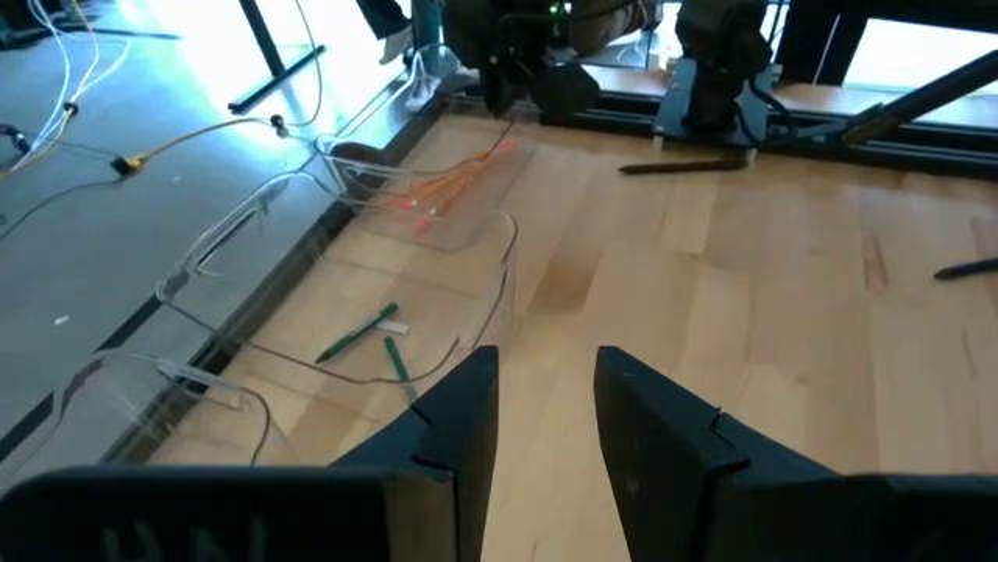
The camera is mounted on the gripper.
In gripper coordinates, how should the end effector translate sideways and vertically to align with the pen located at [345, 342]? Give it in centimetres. Left by 15.7 cm; down by 15.1 cm
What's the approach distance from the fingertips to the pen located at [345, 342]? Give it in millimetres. 321 mm
